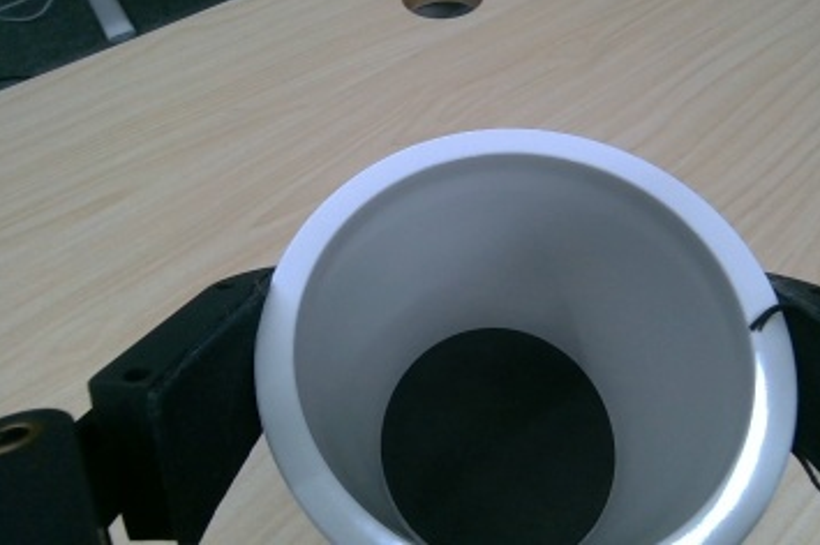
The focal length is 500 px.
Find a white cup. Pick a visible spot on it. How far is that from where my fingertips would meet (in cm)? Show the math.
Where the fingertips would meet: pixel (511, 301), depth ≈ 11.4 cm
White cup: pixel (507, 227), depth ≈ 11.0 cm
Forward = object depth − fingertip depth = 11.0 − 11.4 = -0.4 cm
Right of the fingertips ≈ -0.1 cm
Down from the fingertips ≈ -1.6 cm
Total distance = √(forward² + right² + down²) = √((-0.4)² + (-0.1)² + (-1.6)²) = 1.7 cm
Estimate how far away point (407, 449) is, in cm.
12.8
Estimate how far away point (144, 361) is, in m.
0.064
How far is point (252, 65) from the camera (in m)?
0.274
